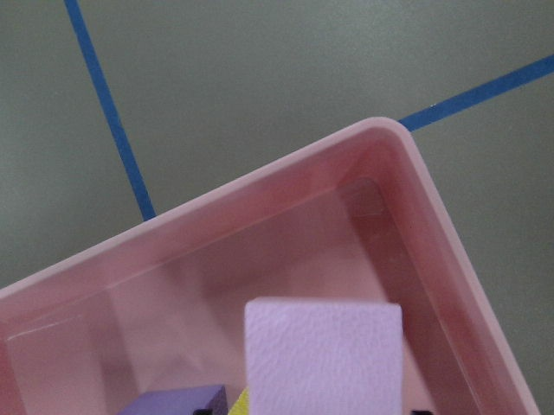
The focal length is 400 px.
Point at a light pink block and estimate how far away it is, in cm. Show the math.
Position in the image: (322, 358)
Opposite edges: (247, 356), (402, 356)
Span in pixels = 402 − 247 = 155 px
Physical span ≈ 5.3 cm
Distance = focal length × physical span / span in pixels = 400 × 5.3 / 155 = 13.7 cm
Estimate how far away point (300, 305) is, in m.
0.143
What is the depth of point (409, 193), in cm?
17.9
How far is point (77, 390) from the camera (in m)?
0.289
